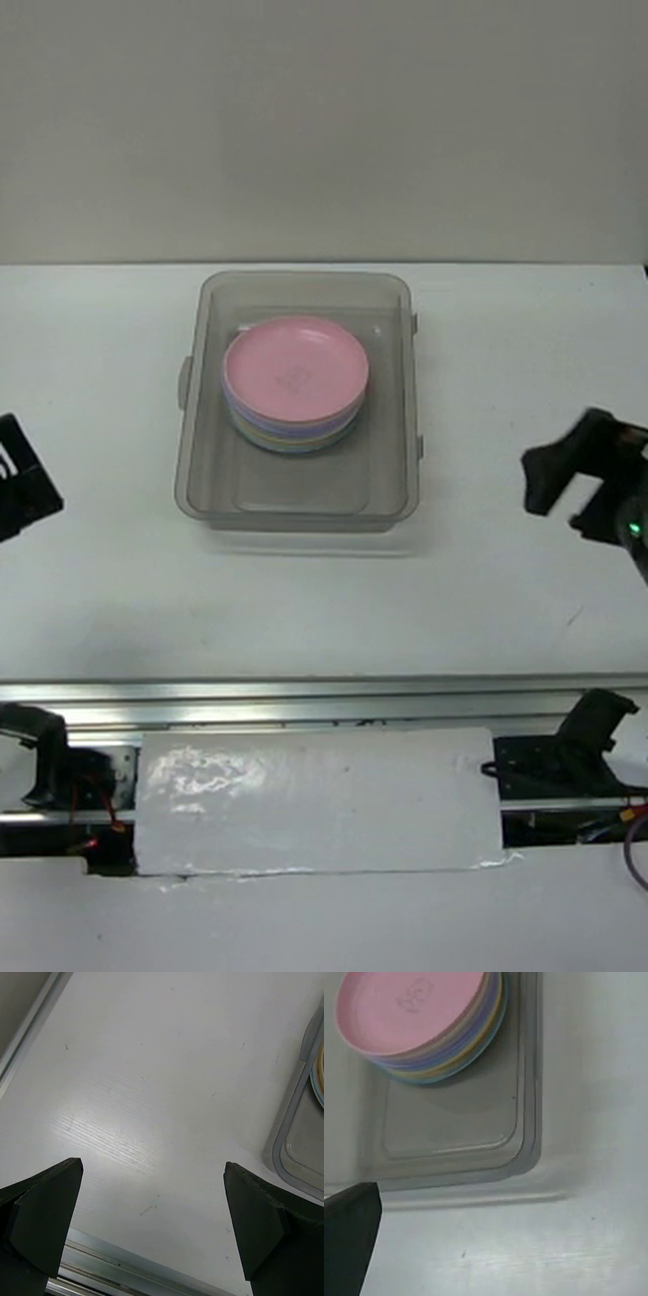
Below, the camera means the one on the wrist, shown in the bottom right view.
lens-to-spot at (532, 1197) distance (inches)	20
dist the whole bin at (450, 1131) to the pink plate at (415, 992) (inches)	7
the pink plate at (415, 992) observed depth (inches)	23
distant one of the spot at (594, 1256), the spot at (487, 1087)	spot at (487, 1087)
